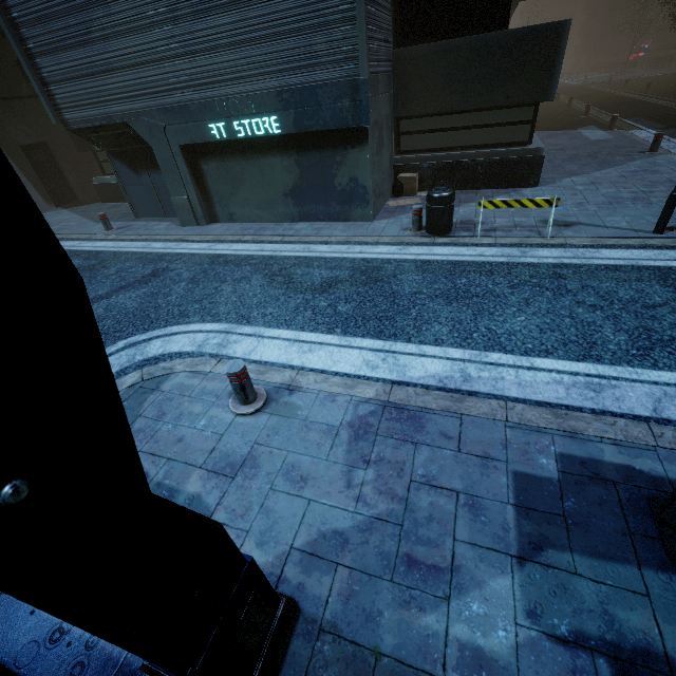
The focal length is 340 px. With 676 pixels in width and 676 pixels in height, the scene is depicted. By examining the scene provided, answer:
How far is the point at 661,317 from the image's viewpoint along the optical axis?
453 cm

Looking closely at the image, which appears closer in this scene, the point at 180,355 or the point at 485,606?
the point at 485,606

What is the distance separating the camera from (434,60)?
860 centimetres

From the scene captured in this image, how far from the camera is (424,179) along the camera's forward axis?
10.2 metres

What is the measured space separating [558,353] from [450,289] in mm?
2001

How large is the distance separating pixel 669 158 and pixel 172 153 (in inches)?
571

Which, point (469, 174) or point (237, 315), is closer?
point (237, 315)

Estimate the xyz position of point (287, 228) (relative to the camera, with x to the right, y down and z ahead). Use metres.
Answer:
(-1.36, -2.96, 9.16)

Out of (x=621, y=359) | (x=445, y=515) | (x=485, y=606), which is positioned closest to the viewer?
(x=485, y=606)

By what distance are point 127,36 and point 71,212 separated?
9115 mm

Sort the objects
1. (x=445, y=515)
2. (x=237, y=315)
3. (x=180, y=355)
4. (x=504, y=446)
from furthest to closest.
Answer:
1. (x=237, y=315)
2. (x=180, y=355)
3. (x=504, y=446)
4. (x=445, y=515)

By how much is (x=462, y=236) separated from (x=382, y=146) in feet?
11.7

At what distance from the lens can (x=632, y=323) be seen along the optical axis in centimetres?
450

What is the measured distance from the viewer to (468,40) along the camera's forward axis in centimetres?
818

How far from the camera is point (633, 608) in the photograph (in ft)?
7.33

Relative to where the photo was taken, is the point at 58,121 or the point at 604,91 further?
the point at 604,91

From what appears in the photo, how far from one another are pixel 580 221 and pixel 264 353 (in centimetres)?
722

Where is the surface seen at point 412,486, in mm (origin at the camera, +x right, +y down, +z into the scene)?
(678, 1351, 3076)

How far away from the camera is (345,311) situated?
5586 mm

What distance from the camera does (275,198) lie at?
365 inches

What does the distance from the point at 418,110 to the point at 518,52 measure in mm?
2477

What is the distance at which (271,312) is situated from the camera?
230 inches

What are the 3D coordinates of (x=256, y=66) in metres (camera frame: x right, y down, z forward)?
(-1.77, -5.88, 7.31)
